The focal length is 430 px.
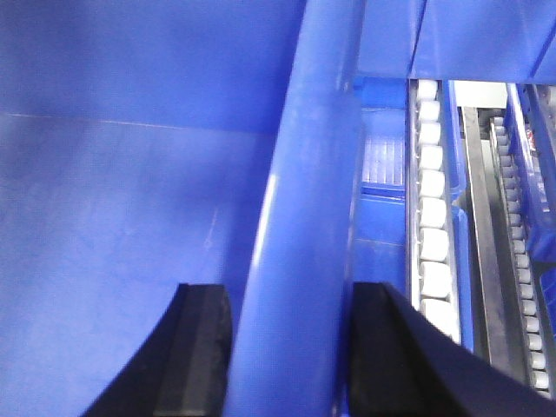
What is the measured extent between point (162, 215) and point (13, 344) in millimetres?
116

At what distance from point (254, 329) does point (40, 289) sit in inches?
9.43

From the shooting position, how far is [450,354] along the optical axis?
0.079 metres

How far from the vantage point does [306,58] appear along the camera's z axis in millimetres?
132

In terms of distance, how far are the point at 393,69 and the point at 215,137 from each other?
1.026 ft

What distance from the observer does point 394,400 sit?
0.073 meters

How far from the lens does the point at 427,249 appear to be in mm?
418

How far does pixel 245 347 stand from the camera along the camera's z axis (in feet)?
0.283

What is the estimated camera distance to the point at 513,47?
19.01 inches

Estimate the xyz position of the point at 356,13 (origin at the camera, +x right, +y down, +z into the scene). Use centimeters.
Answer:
(2.7, -6.3, 15.0)

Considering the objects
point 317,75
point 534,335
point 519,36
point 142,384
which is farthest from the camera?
point 534,335

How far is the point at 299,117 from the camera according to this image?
0.386ft

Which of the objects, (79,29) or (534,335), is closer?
(79,29)

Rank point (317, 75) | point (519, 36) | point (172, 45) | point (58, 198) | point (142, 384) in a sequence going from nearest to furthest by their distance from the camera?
point (142, 384) < point (317, 75) < point (172, 45) < point (58, 198) < point (519, 36)

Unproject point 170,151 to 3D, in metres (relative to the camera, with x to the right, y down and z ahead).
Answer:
(-0.078, -0.031, 0.316)

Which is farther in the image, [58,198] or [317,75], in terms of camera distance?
[58,198]

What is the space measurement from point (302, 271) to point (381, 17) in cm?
45.5

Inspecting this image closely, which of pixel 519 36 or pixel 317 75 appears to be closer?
pixel 317 75

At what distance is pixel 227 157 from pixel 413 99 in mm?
318

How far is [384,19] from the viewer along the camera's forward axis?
48.4 centimetres

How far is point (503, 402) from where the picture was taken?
0.207ft

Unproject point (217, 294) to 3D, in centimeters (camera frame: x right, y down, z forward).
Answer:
(-1.4, 2.4, 10.2)

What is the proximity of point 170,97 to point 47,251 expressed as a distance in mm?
130
